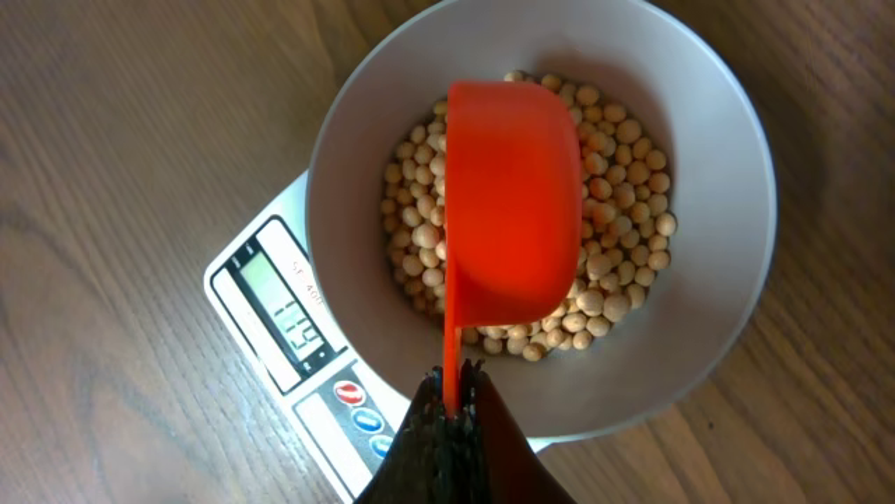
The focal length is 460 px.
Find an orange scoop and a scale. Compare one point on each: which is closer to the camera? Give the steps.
Orange scoop: at (513, 156), depth ≈ 9.0 cm
Scale: at (343, 408), depth ≈ 20.3 cm
Comparison: 9.0 < 20.3
Closer: orange scoop
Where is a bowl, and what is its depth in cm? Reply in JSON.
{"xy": [613, 44], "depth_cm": 12.2}
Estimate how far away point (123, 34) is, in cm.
24.2
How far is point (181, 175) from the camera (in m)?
0.24
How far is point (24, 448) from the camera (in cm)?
27.1
